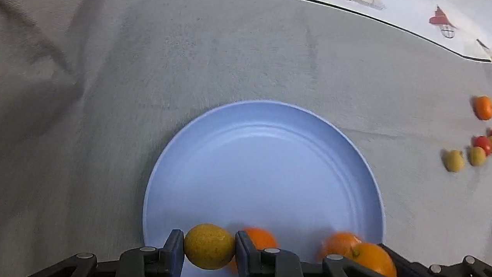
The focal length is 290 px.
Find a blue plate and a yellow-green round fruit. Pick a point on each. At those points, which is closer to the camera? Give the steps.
Blue plate: at (265, 164), depth ≈ 23.8 cm
Yellow-green round fruit: at (209, 244), depth ≈ 13.0 cm
Compare the depths: 13.0 < 23.8
Closer: yellow-green round fruit
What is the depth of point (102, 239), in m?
0.212
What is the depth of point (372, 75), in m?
0.300
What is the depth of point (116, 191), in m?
0.228
